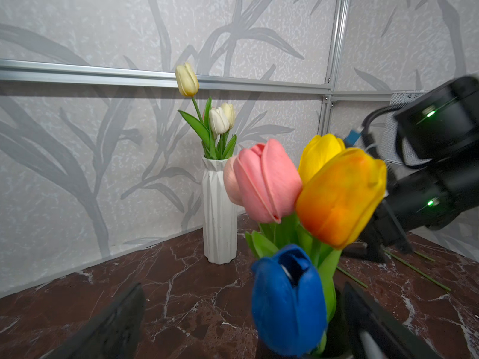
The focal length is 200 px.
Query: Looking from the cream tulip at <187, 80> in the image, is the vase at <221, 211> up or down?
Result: Down.
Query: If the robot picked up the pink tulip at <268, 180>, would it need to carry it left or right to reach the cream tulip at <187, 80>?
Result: Left.
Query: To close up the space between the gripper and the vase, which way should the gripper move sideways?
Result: Left.
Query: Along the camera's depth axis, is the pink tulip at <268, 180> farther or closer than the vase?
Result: Closer.
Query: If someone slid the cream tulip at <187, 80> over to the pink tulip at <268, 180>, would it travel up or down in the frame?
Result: Down.
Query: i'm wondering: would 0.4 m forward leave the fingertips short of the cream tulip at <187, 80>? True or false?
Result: False.
